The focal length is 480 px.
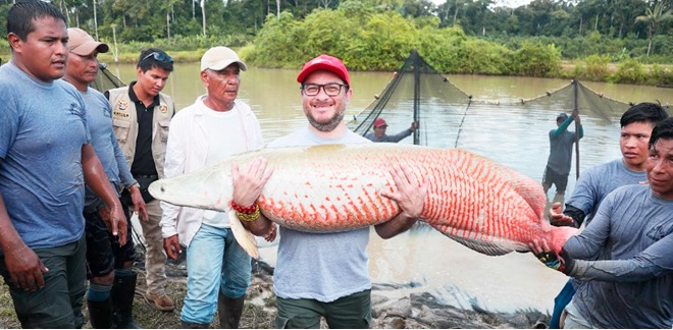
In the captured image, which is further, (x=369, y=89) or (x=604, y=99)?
(x=369, y=89)

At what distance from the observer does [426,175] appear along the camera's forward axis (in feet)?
6.72

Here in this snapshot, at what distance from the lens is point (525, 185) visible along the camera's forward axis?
2158 mm

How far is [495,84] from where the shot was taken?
84.6 ft

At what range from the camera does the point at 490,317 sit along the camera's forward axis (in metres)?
4.05

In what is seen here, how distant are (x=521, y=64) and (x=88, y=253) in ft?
104

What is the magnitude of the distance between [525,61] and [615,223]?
31.2 metres

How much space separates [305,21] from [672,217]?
36.1m

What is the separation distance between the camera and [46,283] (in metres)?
2.20

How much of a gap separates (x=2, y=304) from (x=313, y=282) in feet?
9.57

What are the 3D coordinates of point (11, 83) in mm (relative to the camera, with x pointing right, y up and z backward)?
(-1430, 361, -2109)

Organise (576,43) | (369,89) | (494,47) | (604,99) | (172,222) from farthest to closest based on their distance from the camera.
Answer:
(576,43)
(494,47)
(369,89)
(604,99)
(172,222)

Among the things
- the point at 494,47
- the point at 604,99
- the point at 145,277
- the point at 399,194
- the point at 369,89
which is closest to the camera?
the point at 399,194

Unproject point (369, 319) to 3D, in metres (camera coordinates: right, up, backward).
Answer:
(0.16, -0.73, -2.27)

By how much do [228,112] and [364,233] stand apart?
136 cm

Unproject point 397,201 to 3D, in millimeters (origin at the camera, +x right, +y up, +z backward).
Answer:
(252, -150, -1987)

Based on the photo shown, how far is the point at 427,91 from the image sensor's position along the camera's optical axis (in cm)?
629

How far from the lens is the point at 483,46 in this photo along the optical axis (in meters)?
32.3

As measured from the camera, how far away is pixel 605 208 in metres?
2.33

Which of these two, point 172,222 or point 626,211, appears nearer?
point 626,211

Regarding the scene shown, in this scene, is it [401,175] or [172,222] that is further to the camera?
[172,222]

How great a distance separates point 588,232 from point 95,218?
2822mm

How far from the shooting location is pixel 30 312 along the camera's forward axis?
219 centimetres
